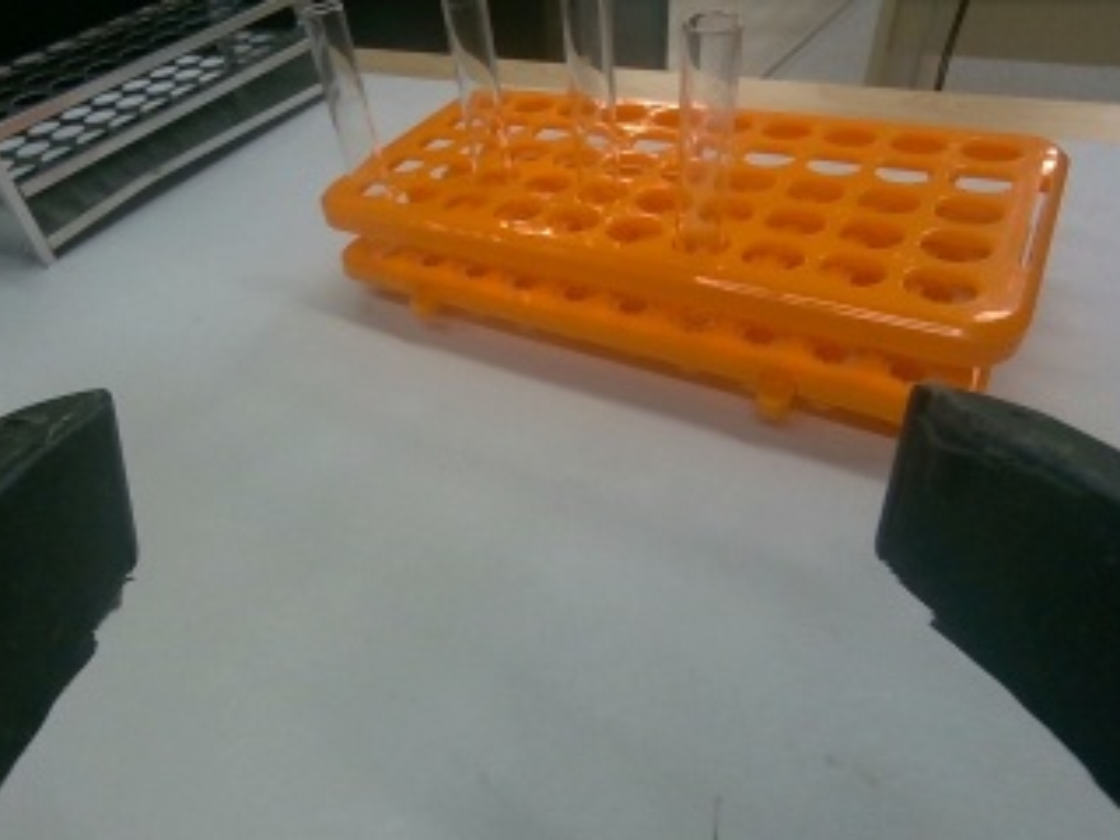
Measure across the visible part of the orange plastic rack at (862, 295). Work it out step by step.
Actual size ≈ 23.4 cm
Edge pixels: (331, 220), (1038, 289)
Size in the image = sqrt((1038 - 331)^2 + (289 - 220)^2) = 710 px
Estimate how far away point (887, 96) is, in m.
0.459
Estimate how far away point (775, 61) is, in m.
2.335
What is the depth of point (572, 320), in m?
0.271
